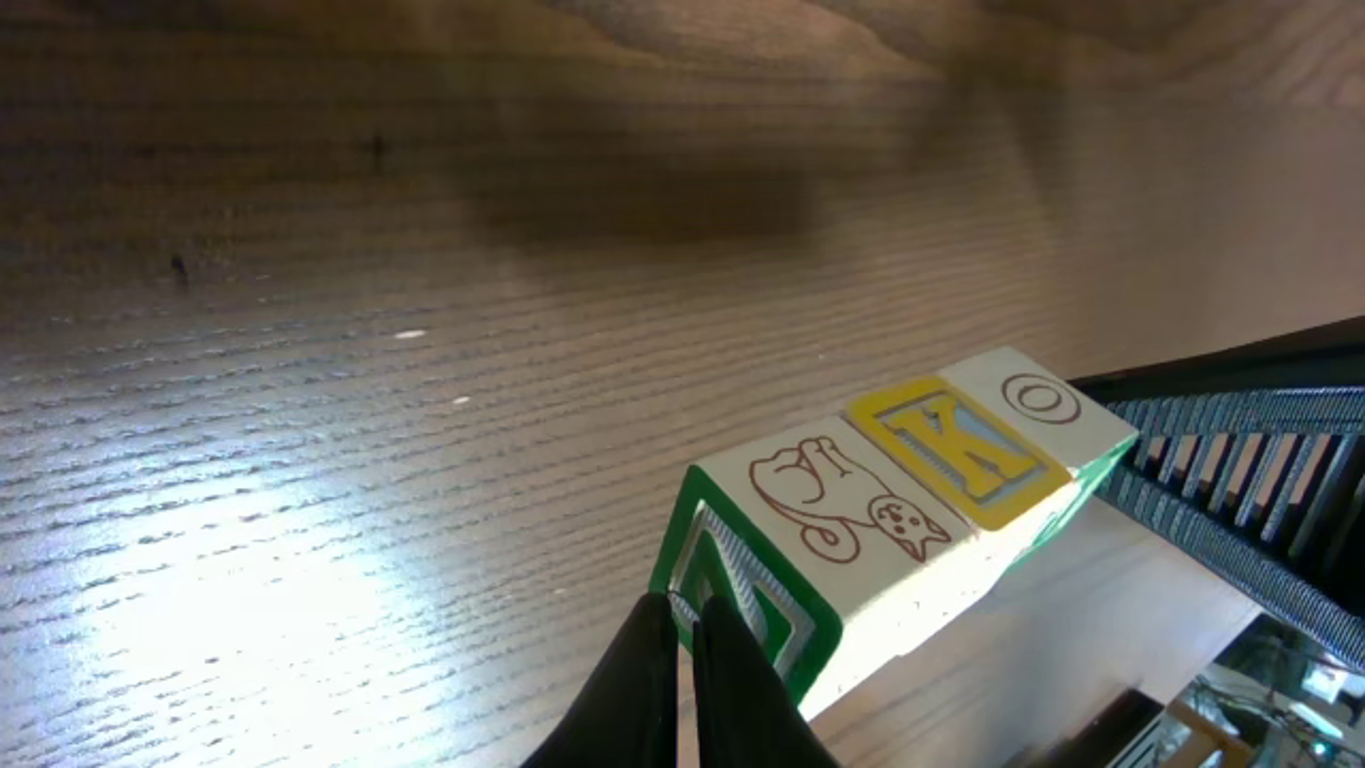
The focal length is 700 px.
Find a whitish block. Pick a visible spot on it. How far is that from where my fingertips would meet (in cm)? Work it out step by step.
Where the fingertips would meet: pixel (680, 630), depth ~ 9.5 cm
Whitish block: pixel (813, 534), depth ~ 8.8 cm
Forward = object depth - fingertip depth = 8.8 - 9.5 = -0.7 cm
Right of the fingertips ~ 1.7 cm
Down from the fingertips ~ -1.5 cm
Distance = sqrt(forward**2 + right**2 + down**2) = sqrt((-0.7)**2 + 1.7**2 + (-1.5)**2) = 2.4 cm
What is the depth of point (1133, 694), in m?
0.492
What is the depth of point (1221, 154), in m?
0.335
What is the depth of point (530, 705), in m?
0.179
